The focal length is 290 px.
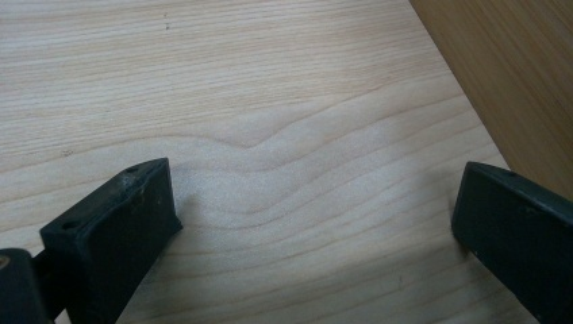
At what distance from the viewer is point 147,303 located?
97mm

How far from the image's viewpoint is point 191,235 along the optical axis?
4.12 inches

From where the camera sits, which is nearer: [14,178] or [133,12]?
[14,178]

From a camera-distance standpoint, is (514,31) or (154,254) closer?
(154,254)

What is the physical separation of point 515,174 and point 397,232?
0.042 m

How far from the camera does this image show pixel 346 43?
0.137m

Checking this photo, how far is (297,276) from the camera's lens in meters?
0.100

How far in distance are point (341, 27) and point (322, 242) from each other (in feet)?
0.333

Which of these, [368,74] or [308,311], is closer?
[308,311]

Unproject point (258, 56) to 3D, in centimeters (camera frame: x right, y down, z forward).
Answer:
(-1.3, -4.8, 13.3)

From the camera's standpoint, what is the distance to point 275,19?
14.2cm

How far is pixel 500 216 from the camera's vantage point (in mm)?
73

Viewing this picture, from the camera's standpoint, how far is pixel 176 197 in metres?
0.110

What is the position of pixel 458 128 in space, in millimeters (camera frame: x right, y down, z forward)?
(72, -14, 123)

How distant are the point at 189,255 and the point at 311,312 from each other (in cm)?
4.6

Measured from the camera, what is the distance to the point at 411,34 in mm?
141

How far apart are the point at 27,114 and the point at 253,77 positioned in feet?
0.313
